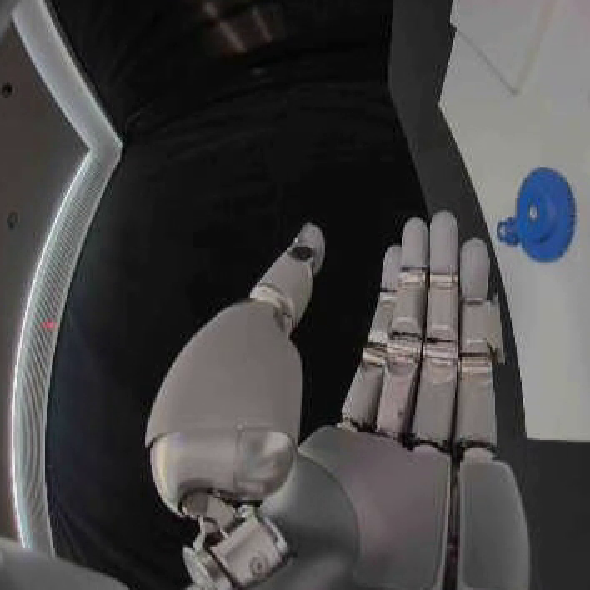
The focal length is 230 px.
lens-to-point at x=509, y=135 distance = 12.3cm.
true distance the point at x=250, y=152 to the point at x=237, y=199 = 20.6cm.
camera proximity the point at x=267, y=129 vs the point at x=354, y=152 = The point at x=354, y=152.
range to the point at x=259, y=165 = 87.2cm.
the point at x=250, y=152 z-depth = 91.2cm.
